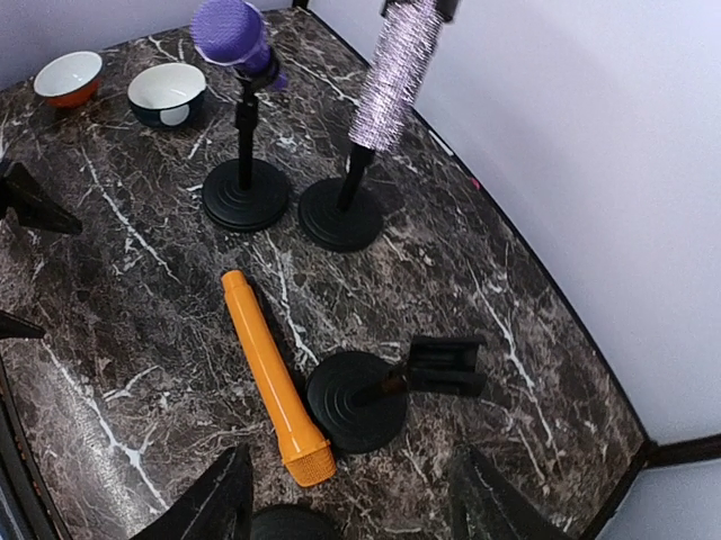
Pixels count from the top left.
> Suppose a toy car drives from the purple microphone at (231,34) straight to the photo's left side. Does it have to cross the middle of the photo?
No.
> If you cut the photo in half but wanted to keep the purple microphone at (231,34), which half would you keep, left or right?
Left.
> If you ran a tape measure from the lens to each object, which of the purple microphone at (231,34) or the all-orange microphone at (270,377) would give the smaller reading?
The purple microphone.
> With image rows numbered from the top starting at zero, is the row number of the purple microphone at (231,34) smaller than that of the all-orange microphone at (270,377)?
Yes.
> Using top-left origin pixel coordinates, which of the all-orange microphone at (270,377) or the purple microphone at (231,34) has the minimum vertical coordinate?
The purple microphone.
